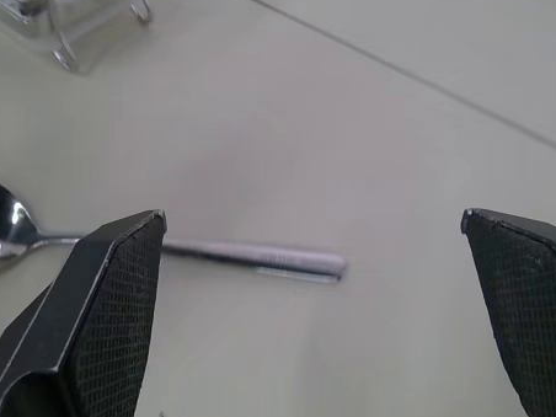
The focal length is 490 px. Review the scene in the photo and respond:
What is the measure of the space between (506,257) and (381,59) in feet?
0.757

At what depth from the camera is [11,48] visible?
24.9 cm

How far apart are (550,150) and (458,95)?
58 mm

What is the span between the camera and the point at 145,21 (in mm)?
276

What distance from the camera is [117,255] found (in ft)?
0.239

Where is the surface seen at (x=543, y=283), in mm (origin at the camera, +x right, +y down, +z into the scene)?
(40, 11, 77)

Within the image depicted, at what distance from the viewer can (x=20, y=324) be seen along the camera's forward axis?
61 millimetres

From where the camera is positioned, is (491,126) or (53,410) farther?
(491,126)

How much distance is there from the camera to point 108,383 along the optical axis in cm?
6.6

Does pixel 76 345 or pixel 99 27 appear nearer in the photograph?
pixel 76 345

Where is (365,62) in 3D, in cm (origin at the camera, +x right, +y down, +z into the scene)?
(5.2, -8.7, 29.1)

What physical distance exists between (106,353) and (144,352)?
0.018 metres

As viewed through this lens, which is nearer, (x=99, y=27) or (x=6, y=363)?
(x=6, y=363)

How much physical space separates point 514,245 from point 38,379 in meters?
0.076

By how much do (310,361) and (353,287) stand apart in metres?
0.037

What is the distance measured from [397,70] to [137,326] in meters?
0.258

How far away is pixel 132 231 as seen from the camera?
0.270ft

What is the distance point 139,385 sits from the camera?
7.9 centimetres

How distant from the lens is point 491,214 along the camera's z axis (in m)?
0.096

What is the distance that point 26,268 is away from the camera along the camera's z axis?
0.603ft

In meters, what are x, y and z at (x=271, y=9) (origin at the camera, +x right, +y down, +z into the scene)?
(-0.004, -0.126, 0.305)
